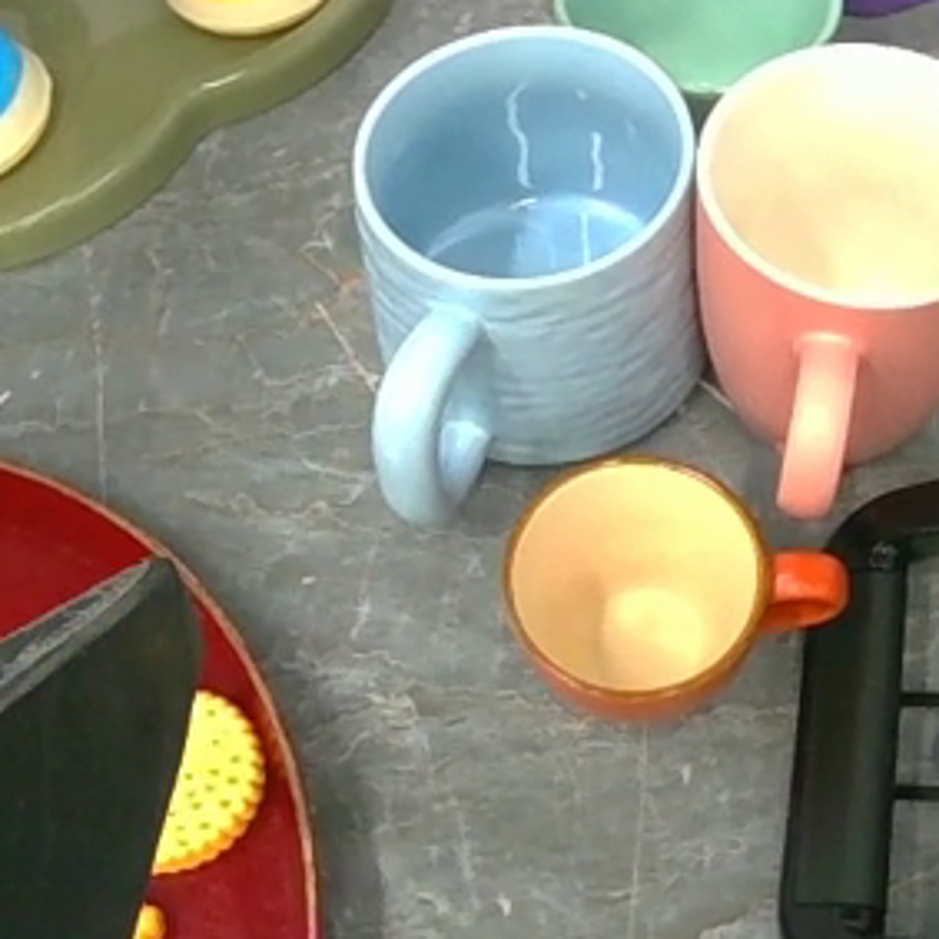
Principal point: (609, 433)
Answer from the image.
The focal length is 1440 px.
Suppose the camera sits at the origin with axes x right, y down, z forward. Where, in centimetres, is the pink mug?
(6.5, -5.3, 37.5)
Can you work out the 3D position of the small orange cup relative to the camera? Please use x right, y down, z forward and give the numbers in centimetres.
(0.9, 3.7, 35.0)
